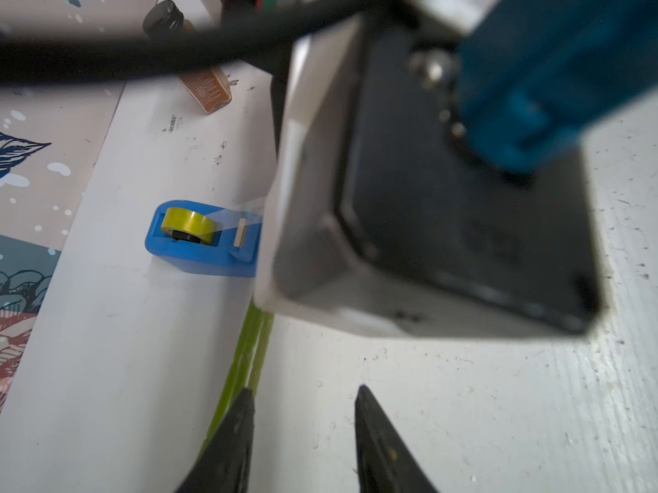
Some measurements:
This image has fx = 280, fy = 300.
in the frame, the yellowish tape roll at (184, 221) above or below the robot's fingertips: Above
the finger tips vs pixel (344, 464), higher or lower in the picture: Higher
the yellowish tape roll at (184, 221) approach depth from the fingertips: 16.0 centimetres
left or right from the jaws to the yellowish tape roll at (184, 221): Left
